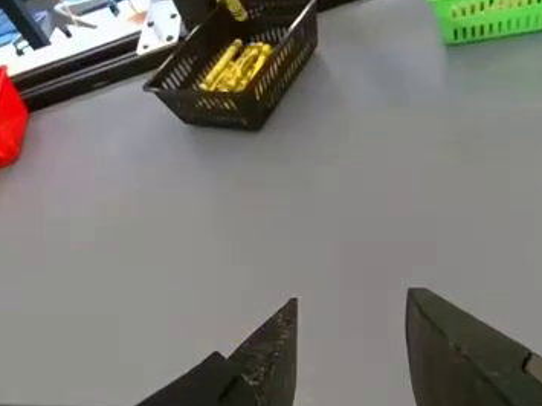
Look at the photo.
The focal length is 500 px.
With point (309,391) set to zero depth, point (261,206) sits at 10.8 centimeters.
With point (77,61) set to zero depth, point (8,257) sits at -18.2 centimeters.
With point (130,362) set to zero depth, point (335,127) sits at 9.2 centimeters.
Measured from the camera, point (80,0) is 260.7 centimeters away.
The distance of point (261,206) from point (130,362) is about 14.4 centimeters.
